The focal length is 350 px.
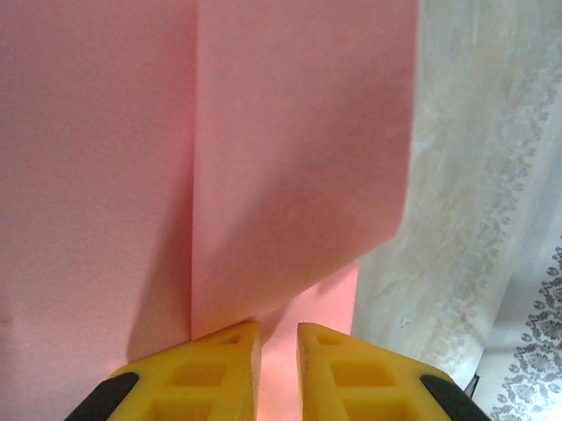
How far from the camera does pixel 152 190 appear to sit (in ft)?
0.202

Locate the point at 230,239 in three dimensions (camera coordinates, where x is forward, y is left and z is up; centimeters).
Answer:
(7.8, 1.0, -0.6)

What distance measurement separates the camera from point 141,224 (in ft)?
0.203

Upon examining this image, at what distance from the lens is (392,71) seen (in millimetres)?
107

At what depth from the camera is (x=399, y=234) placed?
0.491ft

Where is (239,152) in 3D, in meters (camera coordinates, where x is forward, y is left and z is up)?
(0.074, 0.008, 0.013)

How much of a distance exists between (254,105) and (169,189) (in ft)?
0.084

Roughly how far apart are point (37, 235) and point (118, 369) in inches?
1.23

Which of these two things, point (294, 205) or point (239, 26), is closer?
point (239, 26)

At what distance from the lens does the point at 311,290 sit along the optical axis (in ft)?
0.355

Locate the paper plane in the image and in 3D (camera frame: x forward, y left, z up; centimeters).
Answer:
(299, 158), at (8.7, -0.6, 1.4)

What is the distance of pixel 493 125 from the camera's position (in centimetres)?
20.6

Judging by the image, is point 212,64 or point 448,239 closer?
point 212,64

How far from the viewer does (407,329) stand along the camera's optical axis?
201 mm

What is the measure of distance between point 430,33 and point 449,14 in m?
0.015

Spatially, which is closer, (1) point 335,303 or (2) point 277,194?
(2) point 277,194

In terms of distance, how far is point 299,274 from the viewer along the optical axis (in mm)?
98
